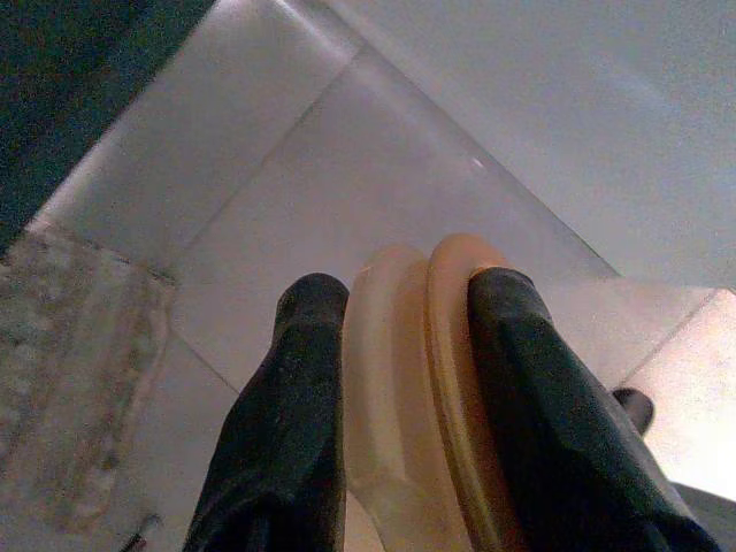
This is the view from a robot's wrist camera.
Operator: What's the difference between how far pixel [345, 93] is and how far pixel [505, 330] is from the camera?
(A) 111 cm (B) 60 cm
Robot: (B)
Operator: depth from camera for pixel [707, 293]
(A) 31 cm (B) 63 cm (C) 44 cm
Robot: (B)
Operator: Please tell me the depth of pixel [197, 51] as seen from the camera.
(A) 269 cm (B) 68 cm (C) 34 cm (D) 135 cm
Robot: (B)
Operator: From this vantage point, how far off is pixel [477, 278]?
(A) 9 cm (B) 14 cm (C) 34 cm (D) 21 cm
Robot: (A)
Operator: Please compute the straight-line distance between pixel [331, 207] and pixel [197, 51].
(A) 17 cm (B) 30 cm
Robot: (B)
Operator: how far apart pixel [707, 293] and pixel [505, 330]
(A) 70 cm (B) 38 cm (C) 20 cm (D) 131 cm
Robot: (A)
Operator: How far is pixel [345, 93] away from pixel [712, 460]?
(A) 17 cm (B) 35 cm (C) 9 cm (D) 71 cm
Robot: (D)
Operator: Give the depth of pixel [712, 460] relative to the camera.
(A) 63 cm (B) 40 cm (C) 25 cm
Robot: (A)
